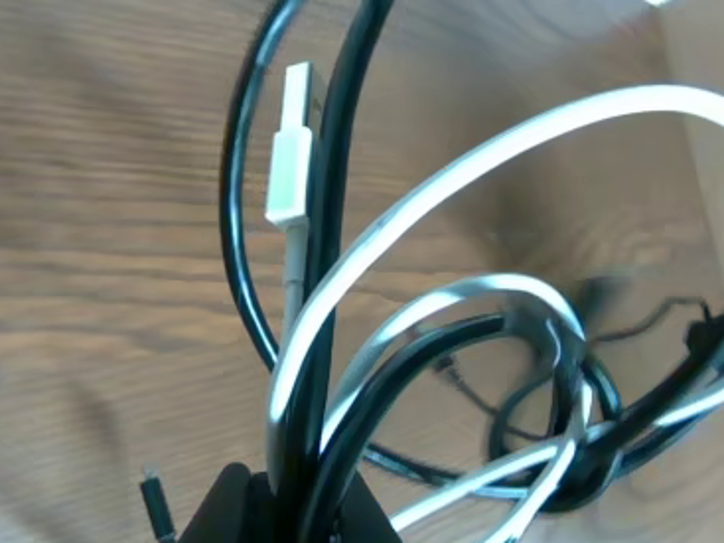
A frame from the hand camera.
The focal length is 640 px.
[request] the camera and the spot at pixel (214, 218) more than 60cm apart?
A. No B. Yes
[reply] A. No
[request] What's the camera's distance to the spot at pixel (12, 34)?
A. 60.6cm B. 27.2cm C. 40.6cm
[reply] B. 27.2cm
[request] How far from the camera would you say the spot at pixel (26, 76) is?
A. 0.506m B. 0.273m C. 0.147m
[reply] B. 0.273m
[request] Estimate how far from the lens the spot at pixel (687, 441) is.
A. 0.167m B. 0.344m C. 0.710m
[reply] C. 0.710m
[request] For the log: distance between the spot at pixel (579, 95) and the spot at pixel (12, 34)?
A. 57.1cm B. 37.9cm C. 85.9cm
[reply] A. 57.1cm
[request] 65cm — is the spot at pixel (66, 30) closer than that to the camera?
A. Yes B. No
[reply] A. Yes
